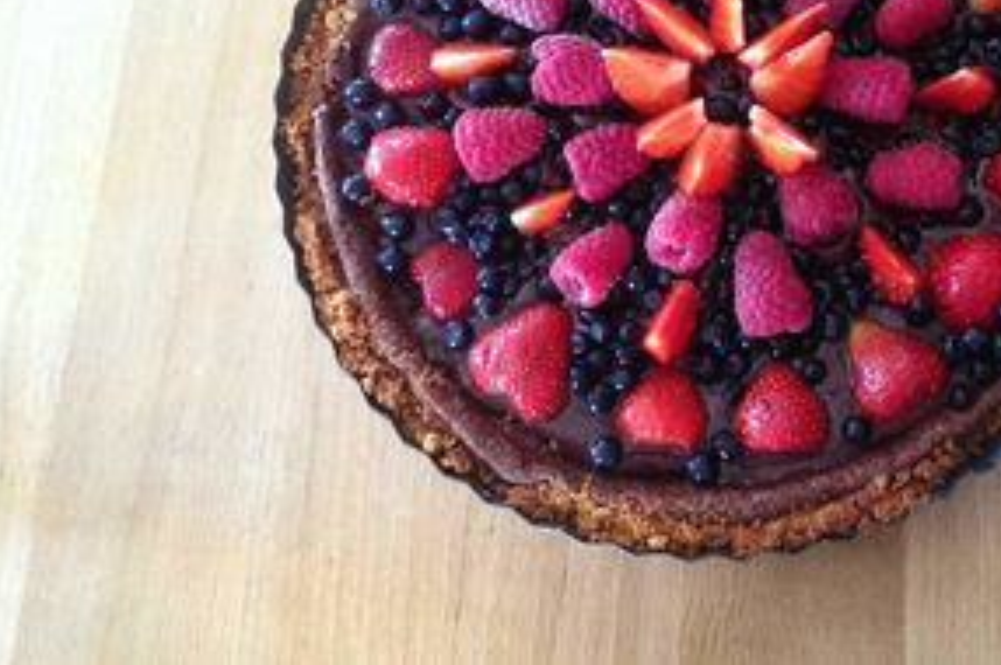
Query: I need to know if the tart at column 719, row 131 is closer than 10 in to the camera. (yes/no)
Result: No
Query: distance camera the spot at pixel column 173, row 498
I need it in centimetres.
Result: About 74.6 cm.
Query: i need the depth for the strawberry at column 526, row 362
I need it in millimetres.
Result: Approximately 710 mm.
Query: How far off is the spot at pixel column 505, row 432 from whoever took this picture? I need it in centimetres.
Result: The spot at pixel column 505, row 432 sits about 72.0 cm away.
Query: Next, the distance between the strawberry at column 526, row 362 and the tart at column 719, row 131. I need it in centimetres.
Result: Close to 8.9 cm.
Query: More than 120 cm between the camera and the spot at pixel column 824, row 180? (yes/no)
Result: No
